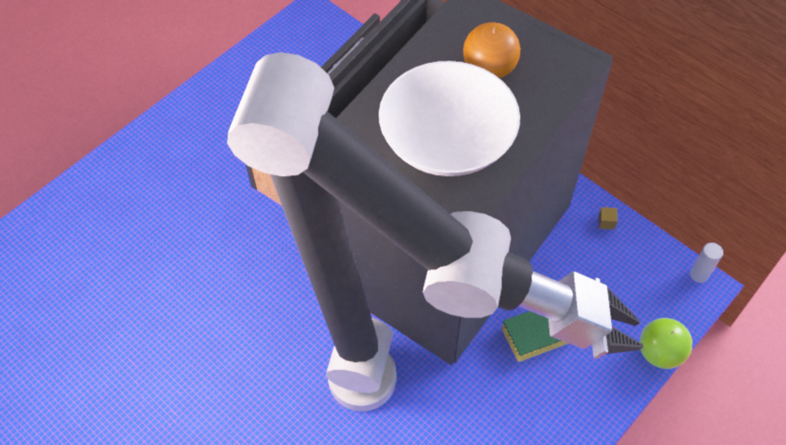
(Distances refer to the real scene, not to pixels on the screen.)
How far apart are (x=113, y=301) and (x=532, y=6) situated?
3.728 ft

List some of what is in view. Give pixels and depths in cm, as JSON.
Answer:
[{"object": "sponge", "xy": [529, 335], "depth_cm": 152.3}, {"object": "bowl", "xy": [449, 118], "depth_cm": 129.0}]

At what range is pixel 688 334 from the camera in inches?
58.45

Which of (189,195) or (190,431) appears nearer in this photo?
(190,431)

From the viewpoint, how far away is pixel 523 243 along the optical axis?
1.492m

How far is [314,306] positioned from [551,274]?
0.426 m

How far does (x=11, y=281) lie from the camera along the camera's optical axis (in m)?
1.620

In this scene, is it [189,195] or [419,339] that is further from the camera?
[189,195]

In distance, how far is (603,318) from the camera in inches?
43.09

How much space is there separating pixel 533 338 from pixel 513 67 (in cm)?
47.7

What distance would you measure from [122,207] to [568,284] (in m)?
0.939

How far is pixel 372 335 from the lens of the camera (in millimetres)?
1343

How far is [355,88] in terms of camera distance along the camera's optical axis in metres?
1.416

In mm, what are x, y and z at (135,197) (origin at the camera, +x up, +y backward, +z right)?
(46, -1712, -486)

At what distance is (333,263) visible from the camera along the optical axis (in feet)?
3.702

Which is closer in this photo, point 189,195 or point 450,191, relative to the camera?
point 450,191

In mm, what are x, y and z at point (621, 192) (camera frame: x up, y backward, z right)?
(77, -2300, 581)

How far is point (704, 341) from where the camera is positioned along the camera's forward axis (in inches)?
91.72
